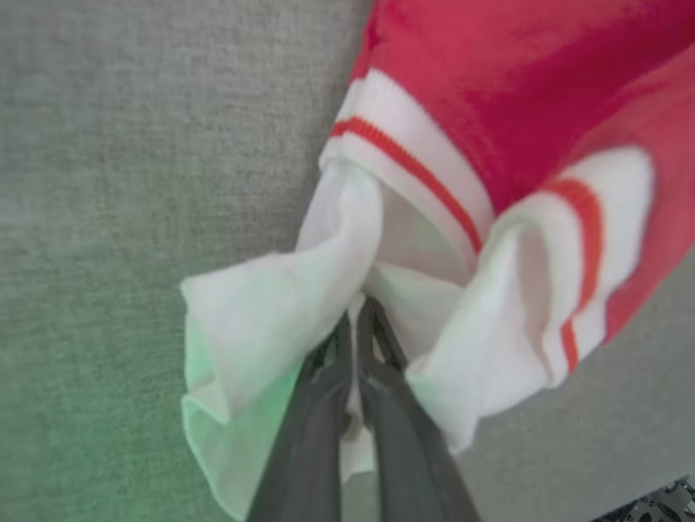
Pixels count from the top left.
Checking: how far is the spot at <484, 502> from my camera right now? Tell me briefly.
Close to 13.3 centimeters.

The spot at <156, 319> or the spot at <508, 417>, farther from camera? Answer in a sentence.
The more distant is the spot at <508, 417>.

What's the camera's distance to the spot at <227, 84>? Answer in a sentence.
The depth is 8.8 centimeters.

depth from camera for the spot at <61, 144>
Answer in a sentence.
I'd estimate 8.0 centimeters.

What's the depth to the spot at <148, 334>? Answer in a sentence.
I'd estimate 8.8 centimeters.

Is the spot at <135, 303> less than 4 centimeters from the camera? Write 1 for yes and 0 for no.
0

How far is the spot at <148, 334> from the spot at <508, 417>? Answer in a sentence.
It comes to 10.8 centimeters.

